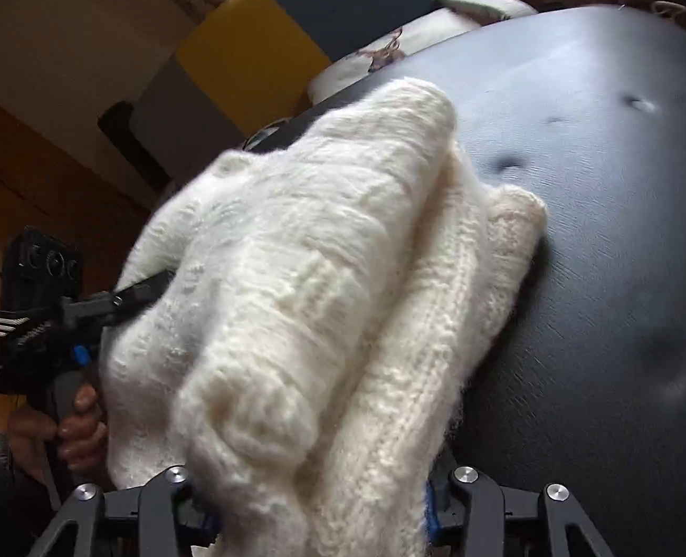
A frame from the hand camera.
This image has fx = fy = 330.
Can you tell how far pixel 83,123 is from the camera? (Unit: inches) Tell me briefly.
Looks like 42.8 inches.
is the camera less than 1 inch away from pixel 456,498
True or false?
false
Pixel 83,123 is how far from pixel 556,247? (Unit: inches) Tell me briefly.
~71.2 inches
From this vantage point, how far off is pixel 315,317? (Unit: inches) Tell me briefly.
Estimated at 3.3 inches.
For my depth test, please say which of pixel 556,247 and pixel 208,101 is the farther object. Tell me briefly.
The farther one is pixel 208,101.
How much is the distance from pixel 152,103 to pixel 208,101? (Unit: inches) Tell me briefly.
They're about 10.1 inches apart.
